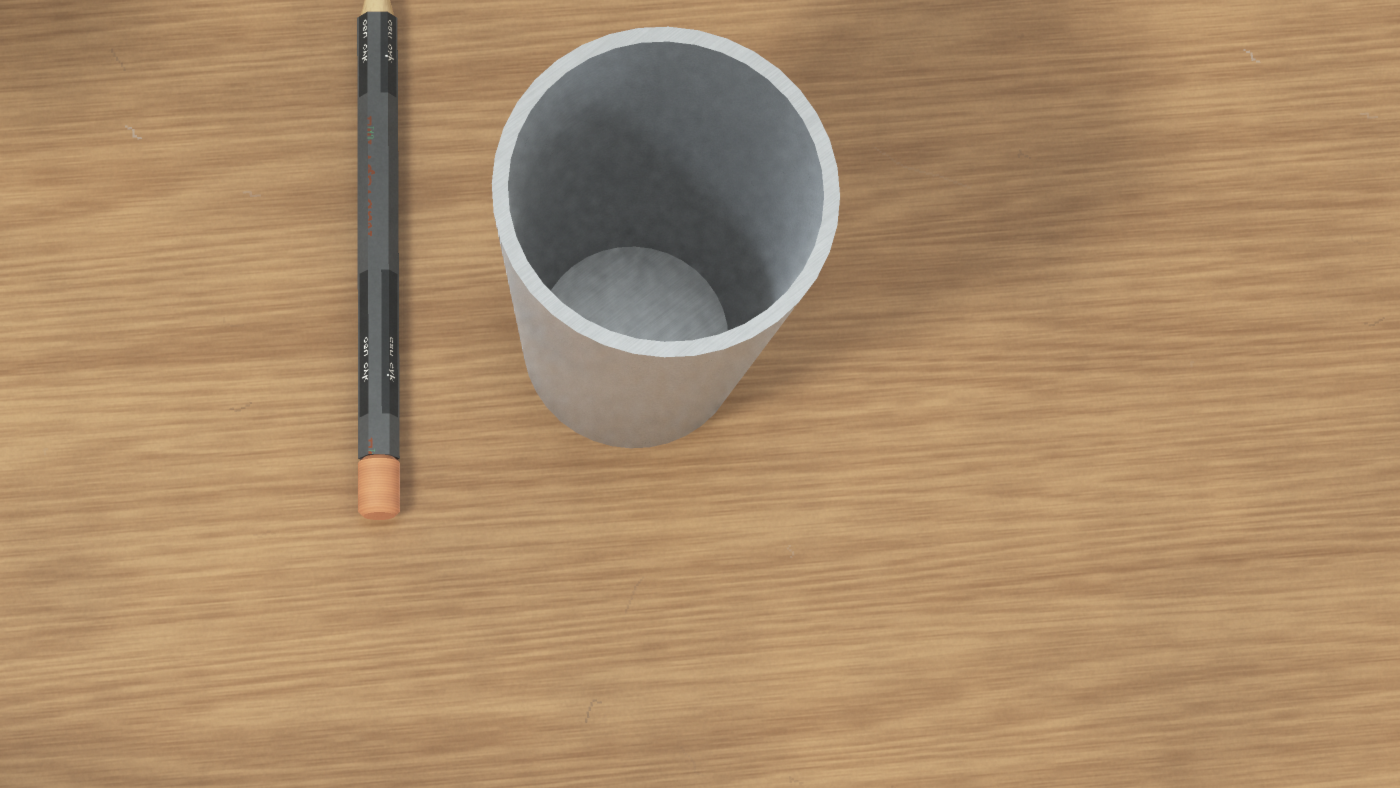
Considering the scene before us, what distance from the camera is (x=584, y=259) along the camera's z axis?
901mm

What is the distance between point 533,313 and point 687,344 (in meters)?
0.034

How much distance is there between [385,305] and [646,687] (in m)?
0.096

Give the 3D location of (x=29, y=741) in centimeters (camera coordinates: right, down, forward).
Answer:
(-13.5, 7.0, 86.7)

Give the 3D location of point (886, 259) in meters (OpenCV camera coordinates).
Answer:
(0.039, -0.028, 0.910)

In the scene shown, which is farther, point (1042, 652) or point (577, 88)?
point (1042, 652)

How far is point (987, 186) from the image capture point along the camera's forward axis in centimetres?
91.7

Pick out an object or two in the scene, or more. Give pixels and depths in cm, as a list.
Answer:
- cup (658, 226): 89.2 cm

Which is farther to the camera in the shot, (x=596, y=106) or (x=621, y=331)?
(x=621, y=331)

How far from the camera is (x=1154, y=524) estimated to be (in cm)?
89.9

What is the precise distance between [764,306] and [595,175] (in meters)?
0.043

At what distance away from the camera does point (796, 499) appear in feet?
2.933

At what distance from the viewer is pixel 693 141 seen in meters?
0.852

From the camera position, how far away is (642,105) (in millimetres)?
839

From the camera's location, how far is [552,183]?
851mm

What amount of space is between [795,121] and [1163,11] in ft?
0.475

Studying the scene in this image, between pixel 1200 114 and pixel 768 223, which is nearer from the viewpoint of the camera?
pixel 768 223

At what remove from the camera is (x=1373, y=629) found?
0.896 m
